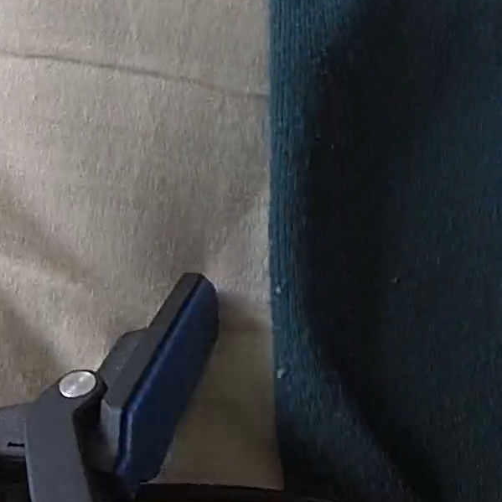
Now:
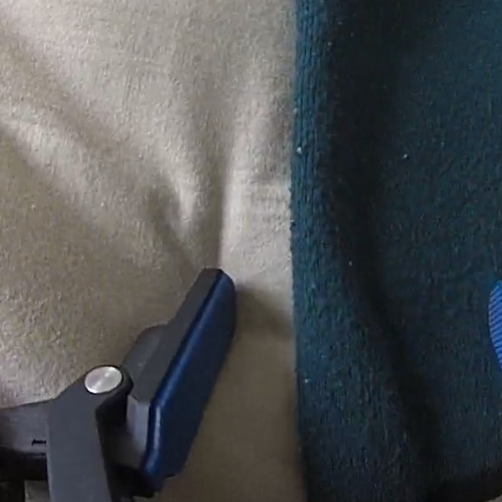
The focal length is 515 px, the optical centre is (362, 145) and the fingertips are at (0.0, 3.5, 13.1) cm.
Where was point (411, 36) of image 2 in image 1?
[406, 140]
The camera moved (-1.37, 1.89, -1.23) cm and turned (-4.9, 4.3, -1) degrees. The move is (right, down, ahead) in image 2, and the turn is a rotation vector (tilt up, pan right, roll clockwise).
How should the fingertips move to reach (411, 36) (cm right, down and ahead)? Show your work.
Match in image 1: (406, 140)
Lens distortion: small
With the camera's turn undone = (406, 140) rotated by (4.9, -4.3, 1) degrees = (368, 96)
Disparity in y = 96 - 36 = 60 px
Pixels from centre = 96 - 145 = -49 px
Depth = (focal length * move down - pixels from centre * move ahead) / disparity = (515 * 1.89 - (-49) * (-1.23)) / 60 = (973.35 - 60.27) / 60 = 913.08 / 60 = 15.2 cm
Right of the camera = (x - centre x) * depth / focal length = (411 - 362) * 15.2 / 515 = 1.4 cm
Down from the camera = (y - centre y) * depth / focal length = (36 - 145) * 15.2 / 515 = -3.2 cm
Offset = (right, down, depth) - fingertips = (1.4, -3.2, 15.2) - (0.0, 3.5, 13.1) = (1.4, -6.7, 2.1) cm
Would the fingertips close on that exact spot? no
